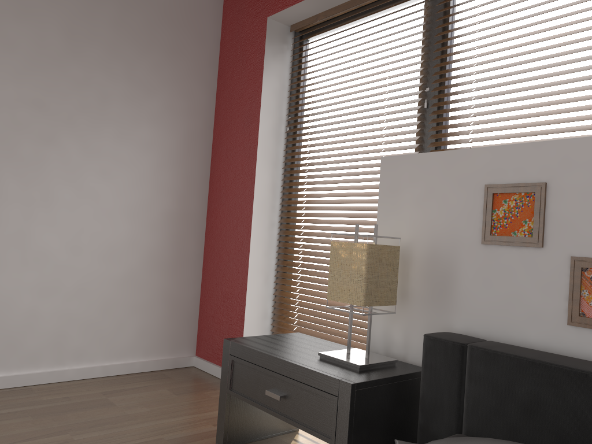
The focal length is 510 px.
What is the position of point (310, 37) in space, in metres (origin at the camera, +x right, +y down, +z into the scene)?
(0.09, -1.08, 3.00)

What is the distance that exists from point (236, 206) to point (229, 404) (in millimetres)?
1301

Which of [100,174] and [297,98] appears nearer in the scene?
[100,174]

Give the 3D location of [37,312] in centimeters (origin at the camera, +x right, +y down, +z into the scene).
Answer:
(-133, 47, 265)

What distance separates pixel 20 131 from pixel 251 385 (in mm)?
1752

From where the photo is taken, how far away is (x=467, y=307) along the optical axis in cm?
174

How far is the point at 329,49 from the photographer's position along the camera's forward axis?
109 inches

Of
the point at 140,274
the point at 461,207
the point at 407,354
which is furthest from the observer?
the point at 140,274

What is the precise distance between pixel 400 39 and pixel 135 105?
5.03ft

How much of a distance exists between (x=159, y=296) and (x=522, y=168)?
7.24ft

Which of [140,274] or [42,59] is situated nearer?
[42,59]

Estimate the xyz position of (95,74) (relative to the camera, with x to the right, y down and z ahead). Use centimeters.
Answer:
(-110, -81, 281)

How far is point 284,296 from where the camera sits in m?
2.89

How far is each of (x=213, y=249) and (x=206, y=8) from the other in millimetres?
1526

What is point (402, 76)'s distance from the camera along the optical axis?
2.47 metres

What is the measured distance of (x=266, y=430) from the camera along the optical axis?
2.14m

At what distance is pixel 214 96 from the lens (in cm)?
330

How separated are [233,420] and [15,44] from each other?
2095mm

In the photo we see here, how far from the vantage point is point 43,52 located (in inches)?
104

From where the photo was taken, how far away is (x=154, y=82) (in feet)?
9.95

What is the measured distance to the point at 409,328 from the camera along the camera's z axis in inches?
75.4

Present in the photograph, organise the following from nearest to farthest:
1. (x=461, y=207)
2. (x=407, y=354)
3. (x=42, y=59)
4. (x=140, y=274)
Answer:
(x=461, y=207)
(x=407, y=354)
(x=42, y=59)
(x=140, y=274)

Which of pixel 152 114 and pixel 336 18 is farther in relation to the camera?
pixel 152 114
